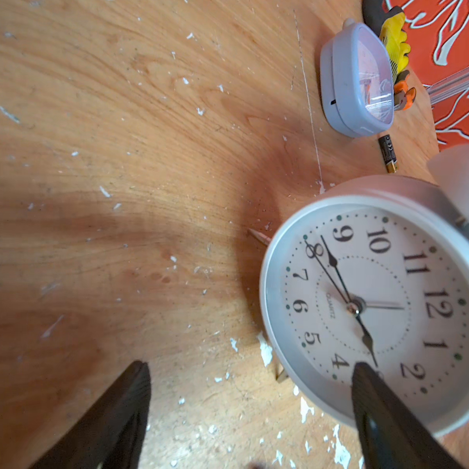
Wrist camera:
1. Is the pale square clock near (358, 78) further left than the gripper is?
Nope
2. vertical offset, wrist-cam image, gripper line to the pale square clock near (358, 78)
Around 9.3 centimeters up, I think.
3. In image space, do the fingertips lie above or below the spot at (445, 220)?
The fingertips appear below the spot at (445, 220) in the image.
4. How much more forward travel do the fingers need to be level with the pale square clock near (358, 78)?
Around 20.6 centimeters forward.
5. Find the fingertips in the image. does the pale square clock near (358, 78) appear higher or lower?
In the image, the pale square clock near (358, 78) appears higher than the fingertips.
